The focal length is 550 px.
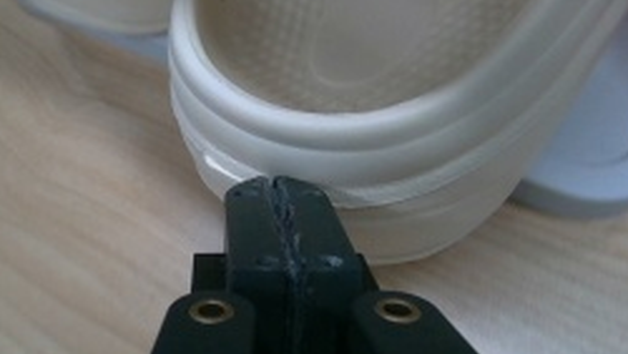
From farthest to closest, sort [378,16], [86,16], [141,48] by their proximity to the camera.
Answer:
[141,48], [86,16], [378,16]

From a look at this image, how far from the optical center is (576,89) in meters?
0.107

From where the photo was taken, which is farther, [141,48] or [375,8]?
[141,48]

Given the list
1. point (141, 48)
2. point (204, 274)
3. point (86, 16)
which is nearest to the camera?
point (204, 274)

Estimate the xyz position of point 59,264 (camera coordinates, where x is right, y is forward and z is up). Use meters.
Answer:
(-0.079, 0.159, -0.027)

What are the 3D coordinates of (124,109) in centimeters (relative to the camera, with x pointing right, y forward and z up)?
(-6.6, 18.3, 2.4)

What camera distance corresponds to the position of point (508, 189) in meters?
0.120

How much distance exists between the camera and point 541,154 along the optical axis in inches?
5.93

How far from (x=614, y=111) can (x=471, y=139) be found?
7.8 cm

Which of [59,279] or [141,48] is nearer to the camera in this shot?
[59,279]

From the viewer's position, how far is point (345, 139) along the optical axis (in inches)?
3.74

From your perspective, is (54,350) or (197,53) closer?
(197,53)

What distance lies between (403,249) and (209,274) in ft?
0.160

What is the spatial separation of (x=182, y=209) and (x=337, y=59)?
0.215ft

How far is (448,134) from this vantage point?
0.095 m

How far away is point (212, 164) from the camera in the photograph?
0.405 ft

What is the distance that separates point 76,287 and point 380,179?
0.105 metres

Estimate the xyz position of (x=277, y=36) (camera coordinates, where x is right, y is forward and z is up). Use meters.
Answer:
(-0.010, 0.140, 0.035)

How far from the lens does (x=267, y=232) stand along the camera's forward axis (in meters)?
0.087

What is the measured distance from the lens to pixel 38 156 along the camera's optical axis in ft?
0.582

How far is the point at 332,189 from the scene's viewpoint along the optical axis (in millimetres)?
103

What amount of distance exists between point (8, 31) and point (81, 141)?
0.069 meters

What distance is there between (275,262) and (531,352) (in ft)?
0.291
